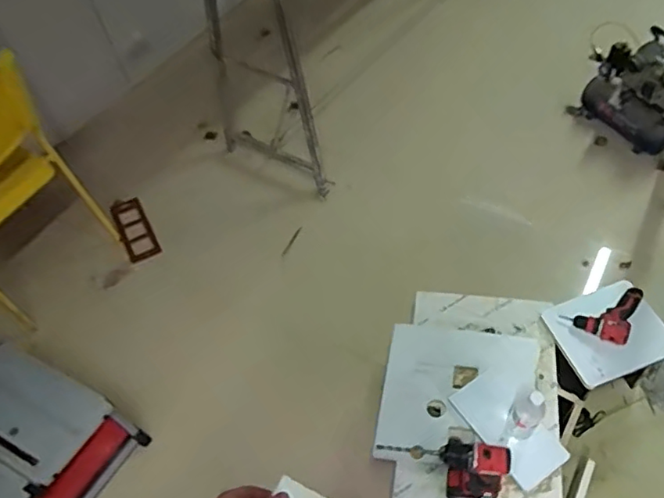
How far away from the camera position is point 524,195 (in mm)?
2358

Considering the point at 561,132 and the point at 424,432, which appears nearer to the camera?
the point at 424,432

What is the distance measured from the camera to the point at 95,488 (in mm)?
1466

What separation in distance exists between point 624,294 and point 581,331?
0.171 meters

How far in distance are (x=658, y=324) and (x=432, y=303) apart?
597 millimetres

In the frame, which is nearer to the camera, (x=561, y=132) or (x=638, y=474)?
(x=638, y=474)

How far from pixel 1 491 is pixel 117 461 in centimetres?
27.3

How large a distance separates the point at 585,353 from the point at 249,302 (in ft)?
3.936

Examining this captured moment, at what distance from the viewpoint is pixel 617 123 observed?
6.757 ft

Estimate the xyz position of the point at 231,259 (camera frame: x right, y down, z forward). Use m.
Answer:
(-0.341, 0.042, 2.054)

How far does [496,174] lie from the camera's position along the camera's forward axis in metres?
2.408

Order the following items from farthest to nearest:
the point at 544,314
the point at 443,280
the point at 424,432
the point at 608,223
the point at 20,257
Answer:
the point at 443,280 > the point at 608,223 > the point at 20,257 > the point at 544,314 > the point at 424,432

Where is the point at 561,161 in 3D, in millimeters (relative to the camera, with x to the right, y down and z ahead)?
(968, -364, 2241)

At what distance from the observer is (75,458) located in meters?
1.320

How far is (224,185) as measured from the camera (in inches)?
81.00

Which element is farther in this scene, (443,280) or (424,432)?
(443,280)

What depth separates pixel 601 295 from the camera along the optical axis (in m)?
1.458

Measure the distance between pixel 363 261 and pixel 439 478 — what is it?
1298 millimetres

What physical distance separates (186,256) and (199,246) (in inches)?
2.17

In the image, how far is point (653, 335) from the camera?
132.3cm

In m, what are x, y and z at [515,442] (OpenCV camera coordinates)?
(0.433, 0.455, 1.233)

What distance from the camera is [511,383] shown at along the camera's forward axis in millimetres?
1318

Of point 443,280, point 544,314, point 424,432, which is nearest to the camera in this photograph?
point 424,432
